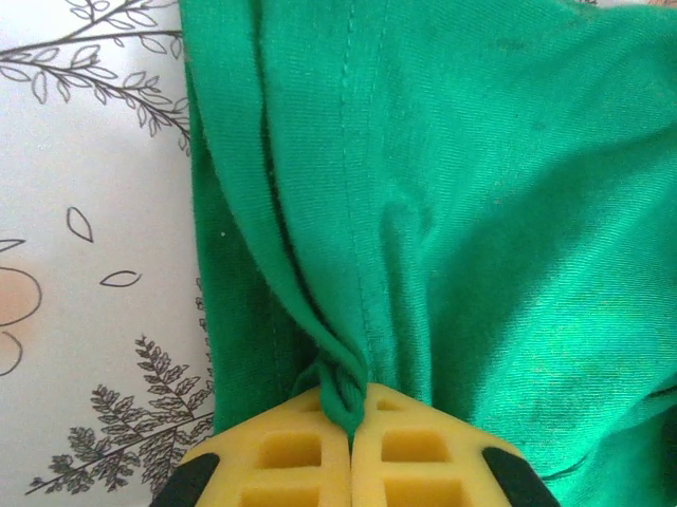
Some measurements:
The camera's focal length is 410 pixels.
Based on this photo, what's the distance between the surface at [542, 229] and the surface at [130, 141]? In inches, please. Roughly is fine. Around 4in, point to point.
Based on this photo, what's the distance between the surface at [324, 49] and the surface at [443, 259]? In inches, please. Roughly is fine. Around 2in, point to point.
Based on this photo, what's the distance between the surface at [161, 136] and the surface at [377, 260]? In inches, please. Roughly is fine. Around 2in, point to point.
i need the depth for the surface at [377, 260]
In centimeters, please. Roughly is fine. I'd estimate 9cm.
